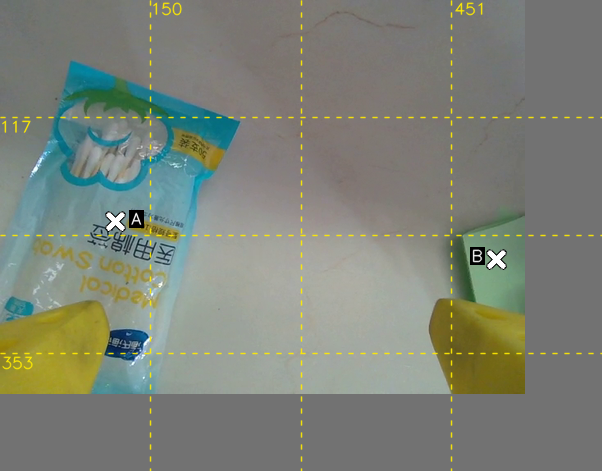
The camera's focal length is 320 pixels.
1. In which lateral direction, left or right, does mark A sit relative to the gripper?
left
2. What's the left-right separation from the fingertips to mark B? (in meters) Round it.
right: 0.18
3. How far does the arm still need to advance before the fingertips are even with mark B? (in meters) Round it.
0.13
